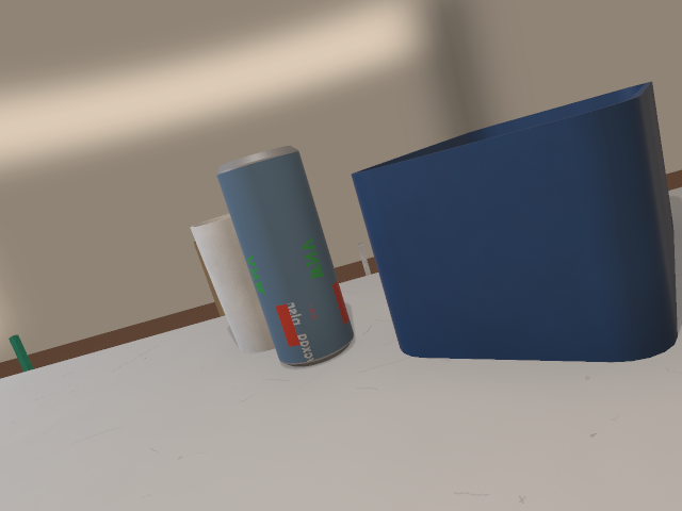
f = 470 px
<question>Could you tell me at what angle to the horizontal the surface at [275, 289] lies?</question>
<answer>Approx. 90°.</answer>
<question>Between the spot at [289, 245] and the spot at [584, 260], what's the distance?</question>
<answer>Approx. 15 cm.</answer>
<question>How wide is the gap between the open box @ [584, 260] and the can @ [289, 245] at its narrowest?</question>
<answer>Approx. 3 cm.</answer>
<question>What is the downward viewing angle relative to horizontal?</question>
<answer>Approx. 11°.</answer>
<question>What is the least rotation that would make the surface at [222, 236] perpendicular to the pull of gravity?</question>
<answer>Approx. 88°.</answer>
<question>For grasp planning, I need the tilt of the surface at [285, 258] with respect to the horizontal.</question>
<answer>Approx. 90°.</answer>
